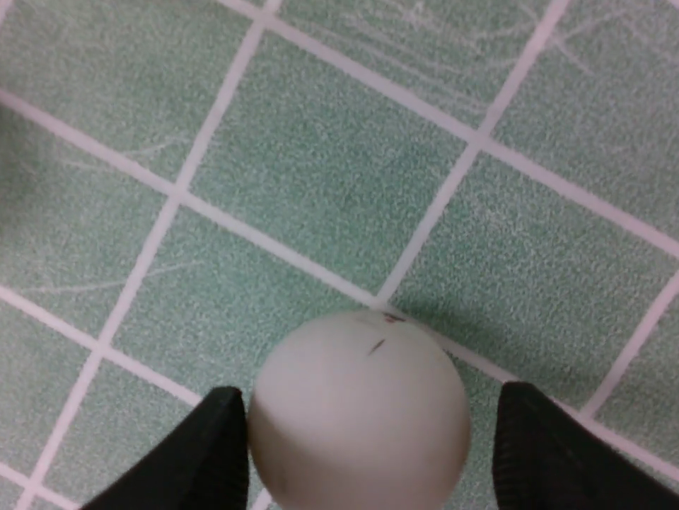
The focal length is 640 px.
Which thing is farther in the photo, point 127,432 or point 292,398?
point 127,432

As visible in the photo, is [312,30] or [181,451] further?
[312,30]

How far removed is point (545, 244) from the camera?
5.01 inches

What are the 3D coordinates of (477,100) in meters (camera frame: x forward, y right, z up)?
(0.124, 0.027, 0.030)

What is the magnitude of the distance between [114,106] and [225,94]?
23 millimetres

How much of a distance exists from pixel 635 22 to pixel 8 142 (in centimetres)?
12.7

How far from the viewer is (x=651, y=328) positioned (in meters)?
0.127

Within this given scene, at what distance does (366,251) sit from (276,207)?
2.1 centimetres

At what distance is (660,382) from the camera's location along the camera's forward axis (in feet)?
0.422

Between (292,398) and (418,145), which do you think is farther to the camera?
(418,145)

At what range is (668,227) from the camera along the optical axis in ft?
0.408

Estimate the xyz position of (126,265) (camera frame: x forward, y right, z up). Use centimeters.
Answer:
(13.7, -4.5, -0.2)

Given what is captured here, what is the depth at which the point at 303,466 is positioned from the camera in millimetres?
101

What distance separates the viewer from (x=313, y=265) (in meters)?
0.133

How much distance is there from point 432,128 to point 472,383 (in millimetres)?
53

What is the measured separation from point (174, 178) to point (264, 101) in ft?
0.080

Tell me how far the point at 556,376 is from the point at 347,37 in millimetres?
80

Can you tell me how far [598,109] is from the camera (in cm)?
12.2

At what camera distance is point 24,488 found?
0.147 metres

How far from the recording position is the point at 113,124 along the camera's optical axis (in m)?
0.133

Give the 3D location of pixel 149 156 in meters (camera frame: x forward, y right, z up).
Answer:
(0.133, -0.039, 0.020)
